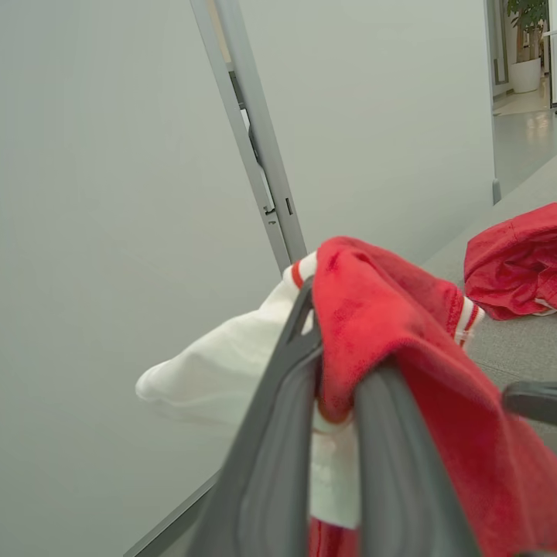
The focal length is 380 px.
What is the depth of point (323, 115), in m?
0.791
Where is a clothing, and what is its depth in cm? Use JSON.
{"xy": [546, 264], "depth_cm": 46.4}
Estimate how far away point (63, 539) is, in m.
0.541
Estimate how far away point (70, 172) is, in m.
0.497
